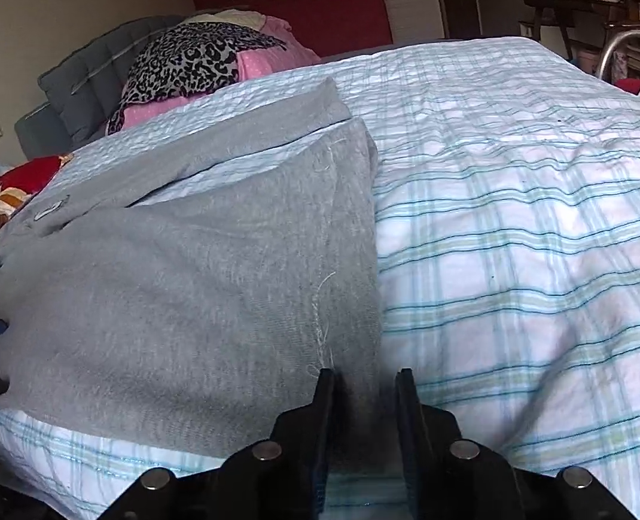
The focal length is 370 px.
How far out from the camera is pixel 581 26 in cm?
209.2

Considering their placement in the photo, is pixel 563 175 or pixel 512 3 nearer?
pixel 563 175

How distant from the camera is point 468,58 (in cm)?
56.5

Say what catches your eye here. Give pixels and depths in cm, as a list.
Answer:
- leopard-print cloth [189, 59]: 111.1 cm
- pink pillow [273, 59]: 126.6 cm
- bed [578, 268]: 13.9 cm

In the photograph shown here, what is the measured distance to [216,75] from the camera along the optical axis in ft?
3.667

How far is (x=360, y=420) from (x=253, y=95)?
2.446 feet

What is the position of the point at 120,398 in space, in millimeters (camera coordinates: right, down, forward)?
(-102, 66, 155)

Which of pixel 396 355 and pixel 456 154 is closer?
pixel 396 355

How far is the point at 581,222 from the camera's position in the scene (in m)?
0.156

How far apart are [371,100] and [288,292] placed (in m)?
0.403

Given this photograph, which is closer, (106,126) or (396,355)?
(396,355)

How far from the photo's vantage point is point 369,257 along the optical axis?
0.172m

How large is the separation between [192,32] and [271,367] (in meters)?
1.660

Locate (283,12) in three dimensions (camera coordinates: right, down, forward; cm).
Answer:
(-42.7, -243.2, 301.5)

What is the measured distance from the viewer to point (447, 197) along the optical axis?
0.637ft

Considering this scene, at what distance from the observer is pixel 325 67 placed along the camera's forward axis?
0.719m

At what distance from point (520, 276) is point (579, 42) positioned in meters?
3.470

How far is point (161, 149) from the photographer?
0.603 metres
